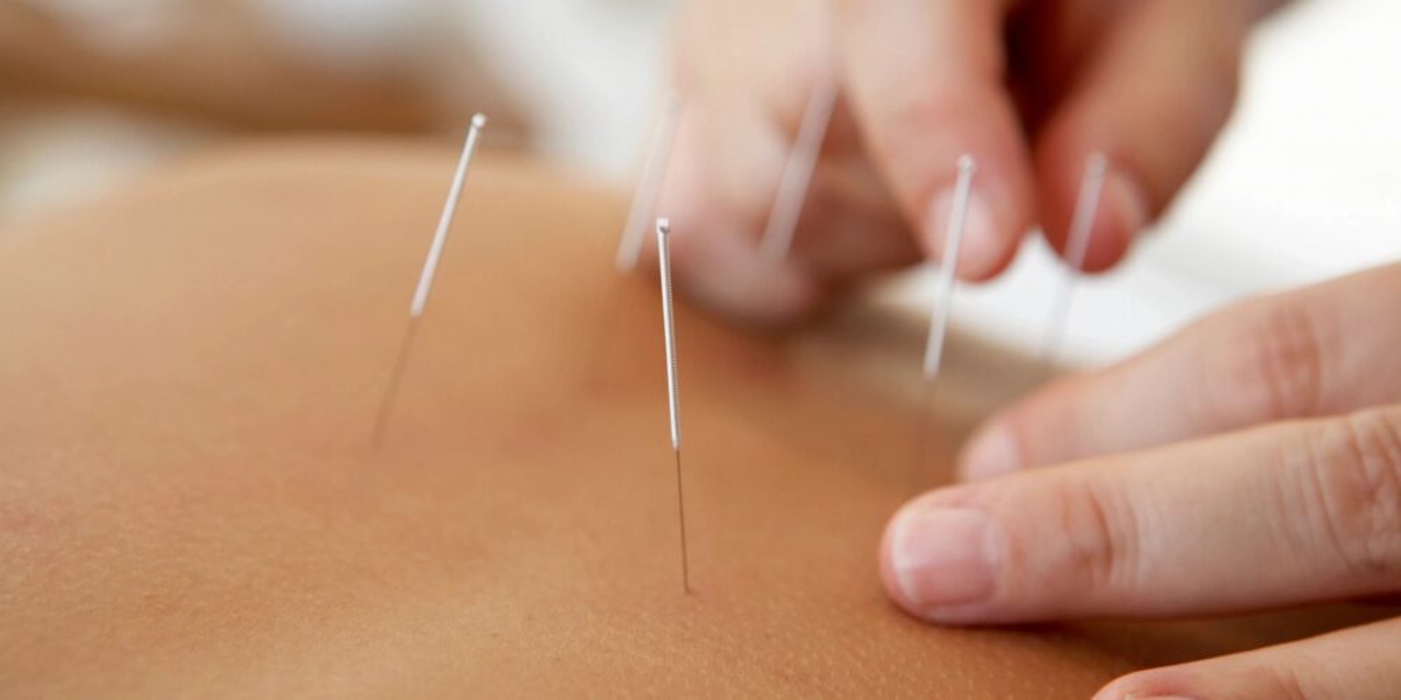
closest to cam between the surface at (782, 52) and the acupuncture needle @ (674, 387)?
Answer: acupuncture needle @ (674, 387)
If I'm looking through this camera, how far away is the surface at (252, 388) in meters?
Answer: 0.273
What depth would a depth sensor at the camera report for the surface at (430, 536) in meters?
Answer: 0.244
